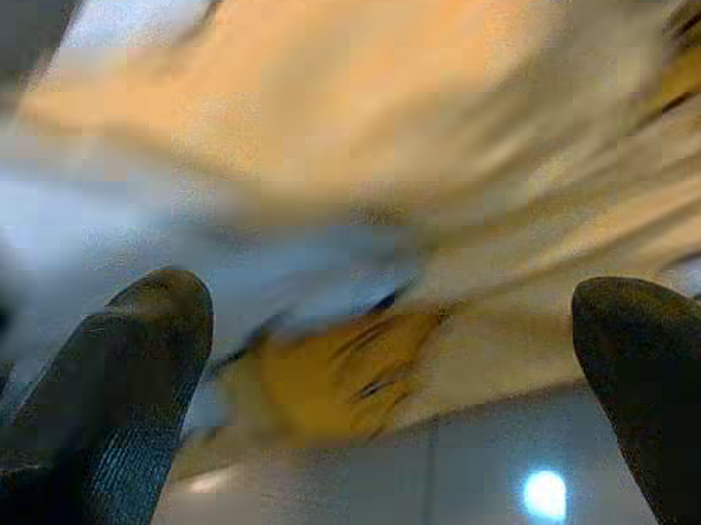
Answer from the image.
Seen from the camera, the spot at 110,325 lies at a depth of 3.0 in.
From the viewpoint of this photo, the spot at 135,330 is 3.0 in away.
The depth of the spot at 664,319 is 3.1 in.
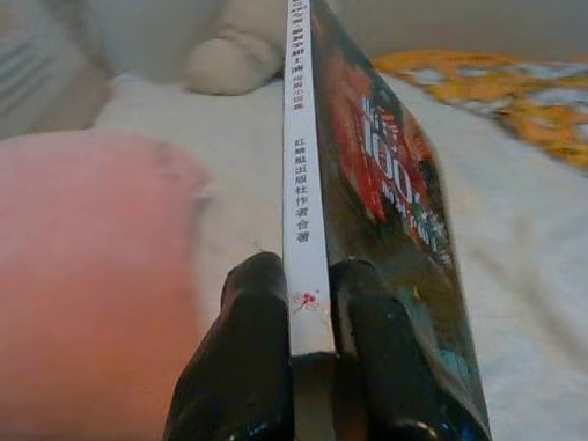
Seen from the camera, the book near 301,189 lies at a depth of 4.1 in.
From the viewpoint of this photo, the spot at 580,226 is 19.5 in away.
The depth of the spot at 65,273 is 12.5 in.
